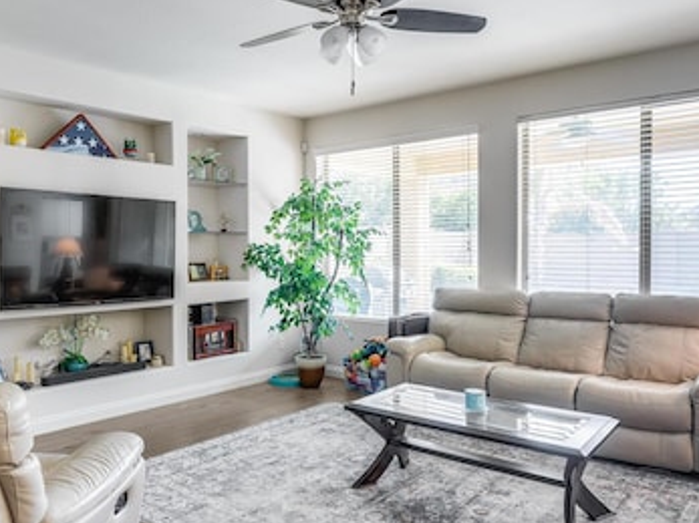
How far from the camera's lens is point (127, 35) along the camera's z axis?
11.9 feet

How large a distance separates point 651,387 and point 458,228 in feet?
6.93

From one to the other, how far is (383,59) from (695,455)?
3199 millimetres

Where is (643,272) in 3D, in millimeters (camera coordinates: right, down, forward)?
(2115, 72, 4547)

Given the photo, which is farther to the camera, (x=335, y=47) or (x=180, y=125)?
(x=180, y=125)

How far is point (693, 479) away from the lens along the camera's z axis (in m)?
3.59

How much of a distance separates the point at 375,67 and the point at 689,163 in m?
2.33

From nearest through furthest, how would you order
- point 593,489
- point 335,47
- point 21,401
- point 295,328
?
1. point 21,401
2. point 335,47
3. point 593,489
4. point 295,328

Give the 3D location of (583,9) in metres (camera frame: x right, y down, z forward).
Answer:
(1.35, -1.50, 3.57)

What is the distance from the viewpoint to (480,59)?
4.46 meters

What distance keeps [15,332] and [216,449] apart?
187 cm

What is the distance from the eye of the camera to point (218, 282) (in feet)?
17.9

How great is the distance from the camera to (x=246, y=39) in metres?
3.79

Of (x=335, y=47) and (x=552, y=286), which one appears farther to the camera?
(x=552, y=286)

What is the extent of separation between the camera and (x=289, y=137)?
618 cm

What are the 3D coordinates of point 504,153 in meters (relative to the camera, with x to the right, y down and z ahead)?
(1.28, -0.92, 5.09)

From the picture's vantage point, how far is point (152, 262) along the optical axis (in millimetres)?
4750

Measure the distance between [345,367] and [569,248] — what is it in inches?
89.9

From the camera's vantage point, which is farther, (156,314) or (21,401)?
(156,314)

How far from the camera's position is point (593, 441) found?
9.10 ft

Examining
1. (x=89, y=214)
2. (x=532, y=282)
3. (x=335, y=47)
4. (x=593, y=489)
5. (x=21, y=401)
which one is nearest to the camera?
(x=21, y=401)

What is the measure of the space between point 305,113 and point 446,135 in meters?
1.56

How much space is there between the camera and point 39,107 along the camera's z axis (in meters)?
4.31
